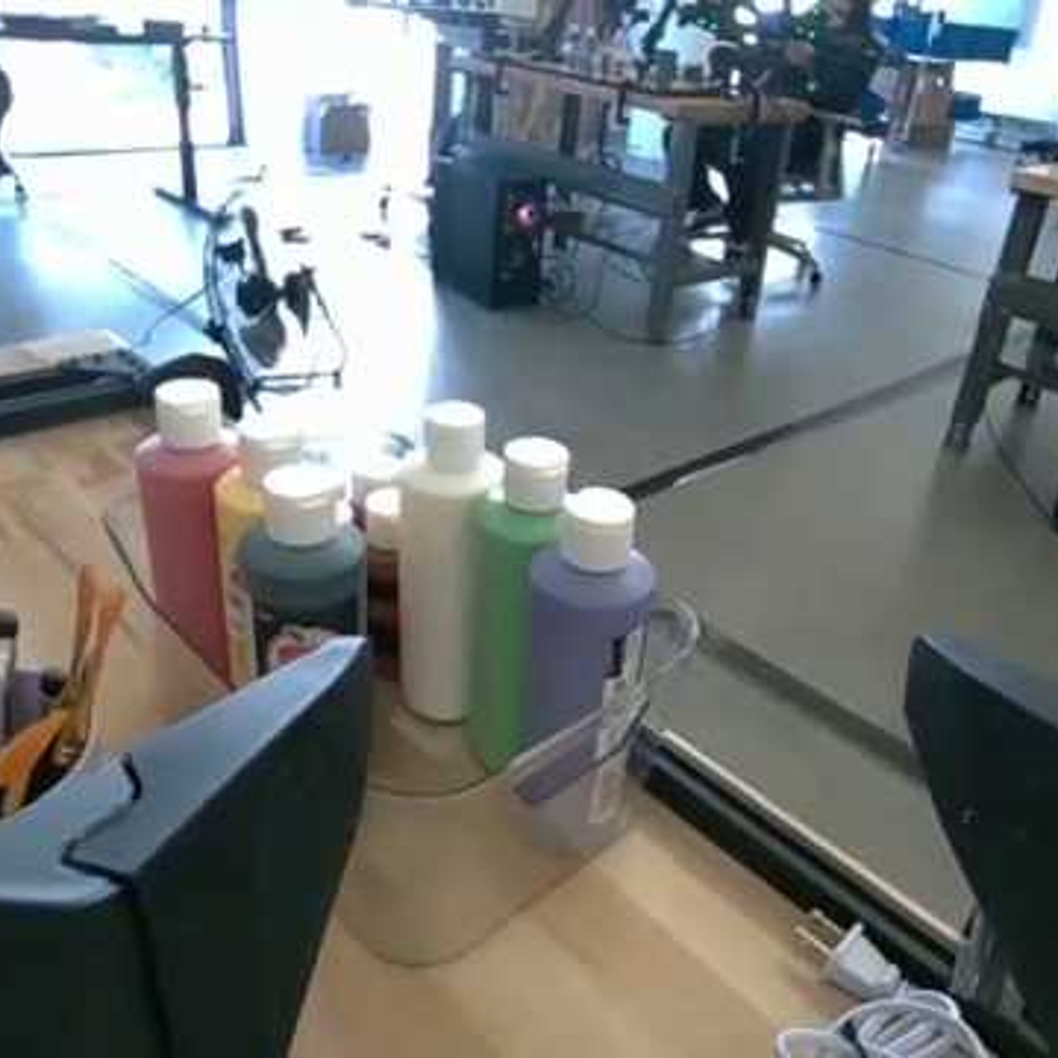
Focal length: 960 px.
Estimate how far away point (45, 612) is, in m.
0.542
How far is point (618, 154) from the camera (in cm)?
364.7
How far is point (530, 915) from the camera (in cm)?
40.2
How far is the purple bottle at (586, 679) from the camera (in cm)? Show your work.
True size ≈ 12.2 cm
Edges: (580, 794), (597, 488)
Size in pixels = √((597 - 580)² + (794 - 488)²) = 306 px
Depth = focal length × true size / size in pixels = 960 × 12.2 / 306 = 38.3 cm
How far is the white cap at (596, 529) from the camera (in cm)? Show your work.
True size ≈ 3.3 cm
Edges: (596, 489), (596, 571)
Size in pixels = 571 - 489 = 82 px
Depth = focal length × true size / size in pixels = 960 × 3.3 / 82 = 38.6 cm
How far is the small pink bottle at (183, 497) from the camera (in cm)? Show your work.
True size ≈ 11.7 cm
Edges: (176, 627), (190, 381)
Size in pixels = √((190 - 176)² + (627 - 381)²) = 246 px
Depth = focal length × true size / size in pixels = 960 × 11.7 / 246 = 45.7 cm
